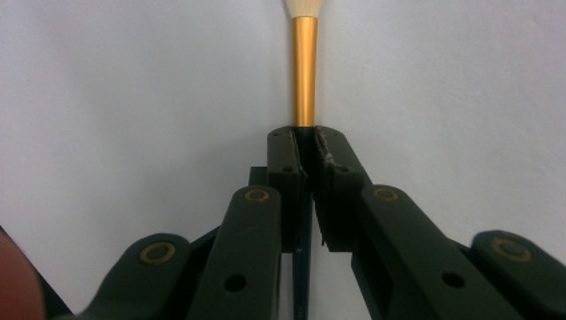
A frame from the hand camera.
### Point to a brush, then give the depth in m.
<305, 74>, 0.098 meters

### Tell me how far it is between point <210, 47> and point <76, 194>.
0.078 meters

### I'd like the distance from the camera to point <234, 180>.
0.111 meters

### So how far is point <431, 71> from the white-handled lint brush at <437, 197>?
not in this picture

